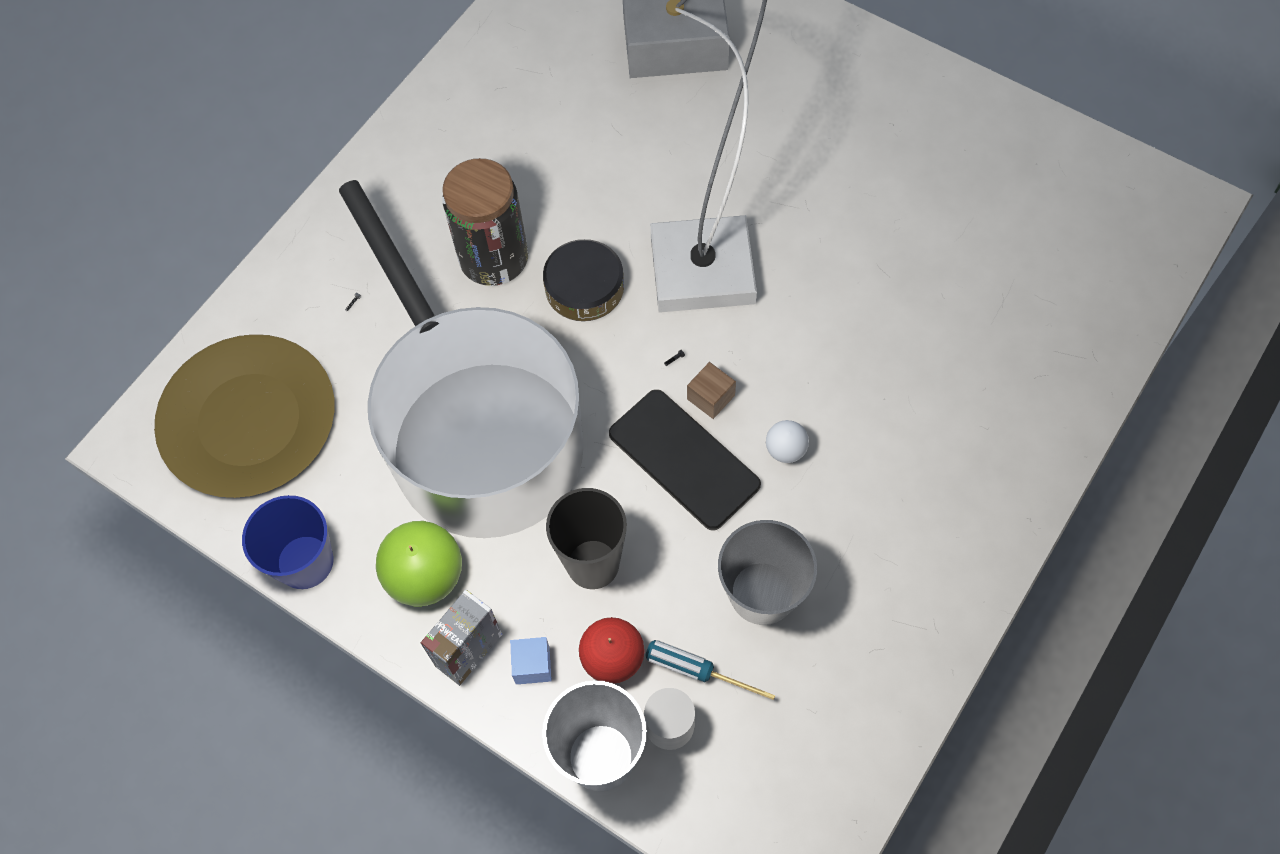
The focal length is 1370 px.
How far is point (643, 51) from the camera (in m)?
1.54
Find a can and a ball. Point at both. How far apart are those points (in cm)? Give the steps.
Can: at (583, 280), depth ≈ 143.1 cm
Ball: at (787, 441), depth ≈ 134.3 cm
Gap across the image ≈ 26.4 cm
Depth gap = 143.1 − 134.3 = 8.8 cm
Straight-line distance = √(gap across the image² + depth gap²) = √(26.4² + 8.8²) = 27.8 cm
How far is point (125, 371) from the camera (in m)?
2.38
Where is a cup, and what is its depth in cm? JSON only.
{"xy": [766, 570], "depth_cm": 132.7}
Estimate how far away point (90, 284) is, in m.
2.45
